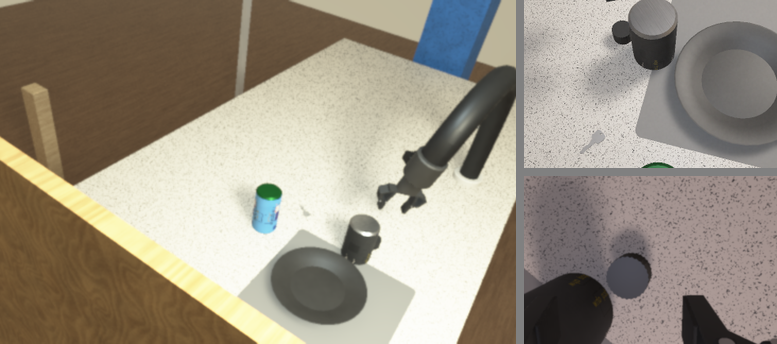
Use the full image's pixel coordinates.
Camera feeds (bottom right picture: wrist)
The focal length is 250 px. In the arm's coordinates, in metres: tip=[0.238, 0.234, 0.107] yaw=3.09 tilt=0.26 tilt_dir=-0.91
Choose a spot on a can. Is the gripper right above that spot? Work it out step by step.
Can: pixel (576, 320)
Where the gripper would land: (650, 264)
Error right in the image ≈ -0.042 m
Error up in the image ≈ -0.025 m
Image right, in the arm's axes = (cos(yaw), sin(yaw)) = (cos(3.09), sin(3.09)) = (-0.999, 0.052)
Image up, in the arm's axes = (-sin(yaw), cos(yaw)) = (-0.052, -0.999)
Move = error right · image right + error up · image up = -0.042 · (-0.999, 0.052) + (-0.025) · (-0.052, -0.999) = (0.043, 0.023) m
Target = tip + move = (0.238, 0.234) + (0.043, 0.023) = (0.281, 0.257) m
Distance to move = √(0.043² + 0.023²) = 0.049 m
Lined up (within 0.02 m)? 0.049 ≥ 0.02, so no
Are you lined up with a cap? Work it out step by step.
Cap: pixel (628, 275)
Where the gripper would land: (650, 264)
Error right in the image ≈ -0.016 m
Error up in the image ≈ -0.006 m
Image right, in the arm's axes = (cos(yaw), sin(yaw)) = (cos(3.09), sin(3.09)) = (-0.999, 0.052)
Image up, in the arm's axes = (-sin(yaw), cos(yaw)) = (-0.052, -0.999)
Move = error right · image right + error up · image up = -0.016 · (-0.999, 0.052) + (-0.006) · (-0.052, -0.999) = (0.016, 0.005) m
Target = tip + move = (0.238, 0.234) + (0.016, 0.005) = (0.254, 0.239) m
Distance to move = √(0.016² + 0.005²) = 0.017 m
Lined up (within 0.02 m)? 0.017 < 0.02, so yes
